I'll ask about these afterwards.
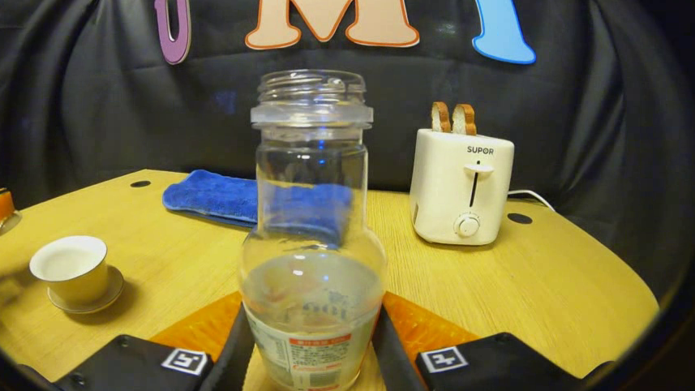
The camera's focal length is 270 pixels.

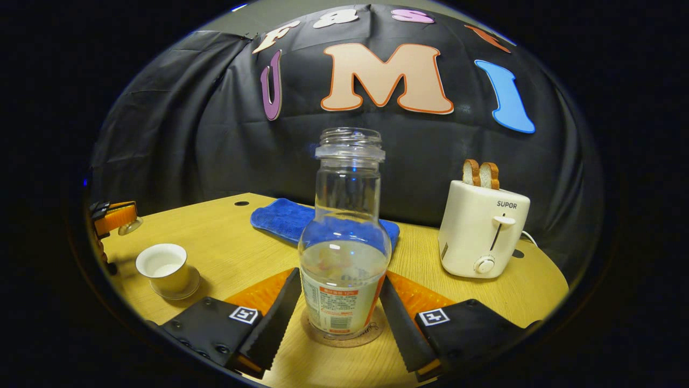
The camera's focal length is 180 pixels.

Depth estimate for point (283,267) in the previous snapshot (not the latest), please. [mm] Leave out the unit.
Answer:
87
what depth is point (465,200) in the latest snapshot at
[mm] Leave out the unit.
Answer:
206
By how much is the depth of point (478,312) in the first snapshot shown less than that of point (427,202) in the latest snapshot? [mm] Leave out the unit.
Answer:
223
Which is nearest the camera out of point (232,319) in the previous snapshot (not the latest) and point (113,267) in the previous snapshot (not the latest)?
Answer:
point (232,319) in the previous snapshot (not the latest)
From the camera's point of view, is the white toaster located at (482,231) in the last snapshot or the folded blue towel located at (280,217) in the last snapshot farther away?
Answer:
folded blue towel
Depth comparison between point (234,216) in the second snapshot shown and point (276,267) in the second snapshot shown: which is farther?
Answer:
point (234,216) in the second snapshot shown
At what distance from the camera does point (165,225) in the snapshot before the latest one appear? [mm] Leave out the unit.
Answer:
328
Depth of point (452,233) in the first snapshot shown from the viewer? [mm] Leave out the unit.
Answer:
320
